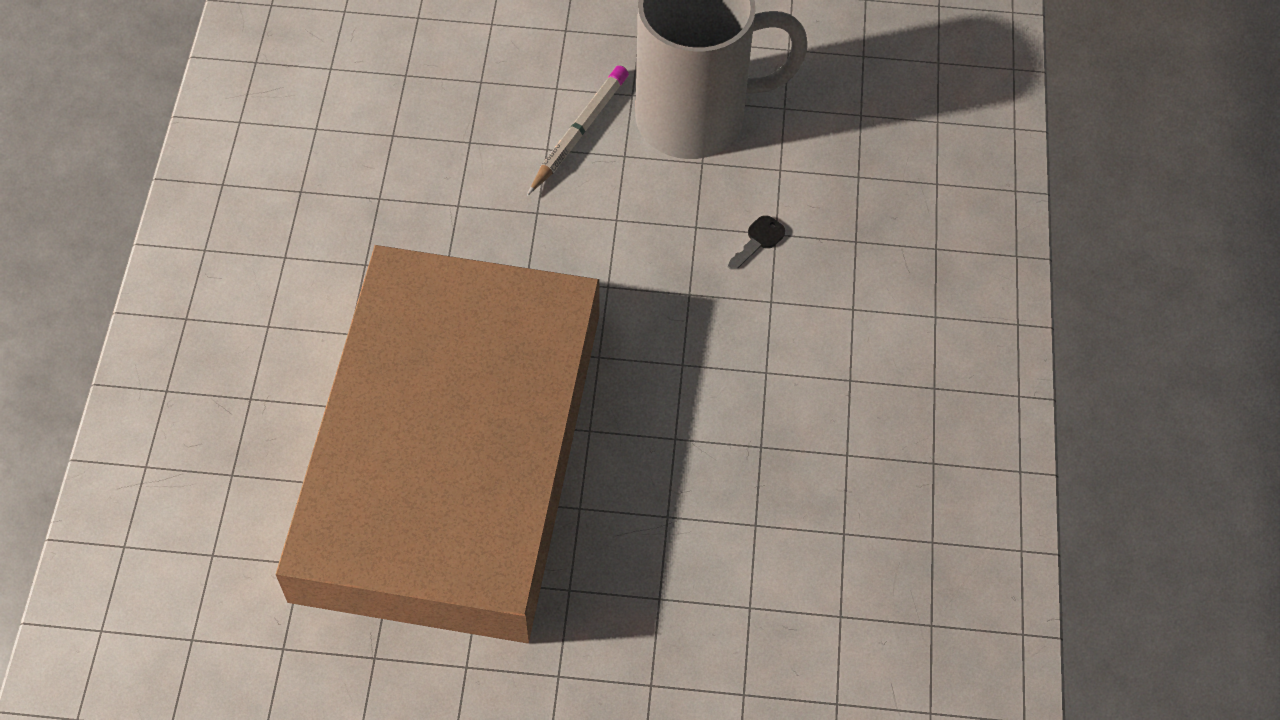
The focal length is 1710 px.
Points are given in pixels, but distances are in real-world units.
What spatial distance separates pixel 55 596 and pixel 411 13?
0.453 meters

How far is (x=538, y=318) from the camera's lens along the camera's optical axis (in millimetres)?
981

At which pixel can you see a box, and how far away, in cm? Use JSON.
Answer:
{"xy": [444, 445], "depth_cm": 93.9}

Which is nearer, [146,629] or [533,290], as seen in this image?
[146,629]

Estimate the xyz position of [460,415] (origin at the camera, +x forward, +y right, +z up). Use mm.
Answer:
(949, -100, -31)

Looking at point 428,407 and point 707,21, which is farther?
point 707,21

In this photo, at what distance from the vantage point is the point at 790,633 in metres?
0.931

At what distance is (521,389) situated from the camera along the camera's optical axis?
37.70 inches

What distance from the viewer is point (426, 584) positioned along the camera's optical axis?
89.8 centimetres

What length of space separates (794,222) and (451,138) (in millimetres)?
227

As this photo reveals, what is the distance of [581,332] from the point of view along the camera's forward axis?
97.7 centimetres

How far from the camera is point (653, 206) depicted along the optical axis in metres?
1.073

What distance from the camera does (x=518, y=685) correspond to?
0.914 m

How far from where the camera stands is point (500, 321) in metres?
0.980

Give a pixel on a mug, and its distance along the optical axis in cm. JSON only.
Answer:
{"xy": [702, 81], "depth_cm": 102.5}

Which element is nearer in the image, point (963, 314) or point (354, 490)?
point (354, 490)

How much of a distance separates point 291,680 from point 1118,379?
121.2 centimetres

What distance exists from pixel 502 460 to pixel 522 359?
6.5 cm

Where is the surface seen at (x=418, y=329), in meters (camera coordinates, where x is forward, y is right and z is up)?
(0.976, -0.127, 0.017)
